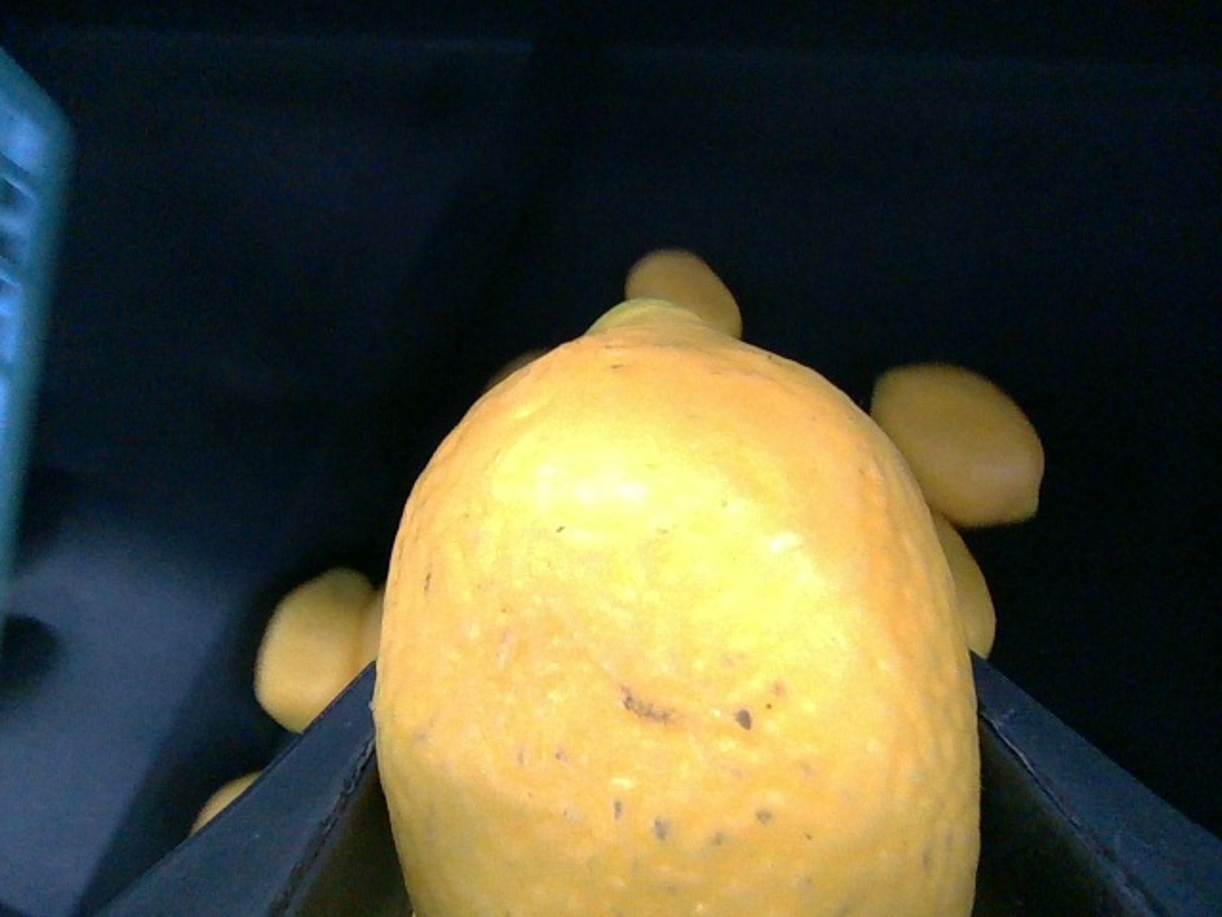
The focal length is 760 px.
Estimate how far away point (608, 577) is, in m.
0.062
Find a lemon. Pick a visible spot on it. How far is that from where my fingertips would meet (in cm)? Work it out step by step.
Where the fingertips would meet: at (671, 638), depth ≈ 10.0 cm
Lemon: at (676, 612), depth ≈ 6.1 cm
Ahead = object depth - fingertip depth = 6.1 - 10.0 = -3.9 cm
Right of the fingertips ≈ -0.3 cm
Down from the fingertips ≈ -1.1 cm
Distance = √(ahead² + right² + down²) = √((-3.9)² + (-0.3)² + (-1.1)²) = 4.1 cm
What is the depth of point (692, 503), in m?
0.062
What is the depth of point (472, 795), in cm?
6.2
